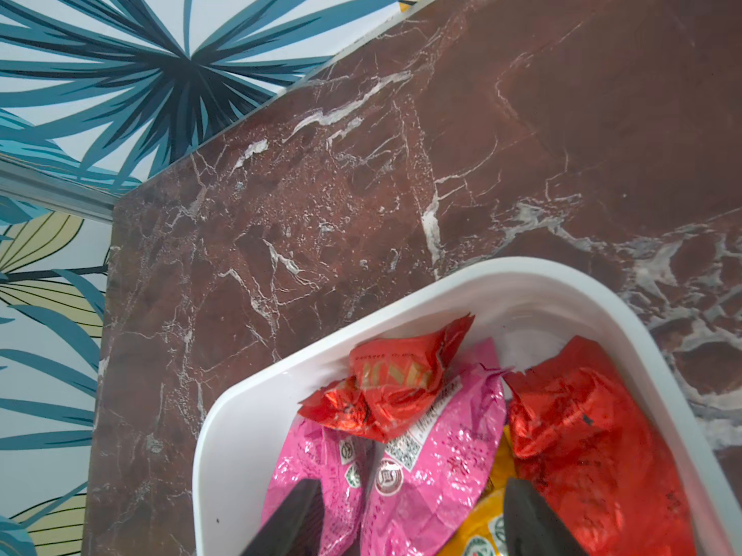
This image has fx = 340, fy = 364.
Horizontally in the image, is the red tea bag near 589,450 on the left or the right of the pink tea bag near 434,468?
right
Does a forward translation of 4.3 centimetres carry the gripper's fingertips past the point level with the red tea bag near 589,450?
Yes.
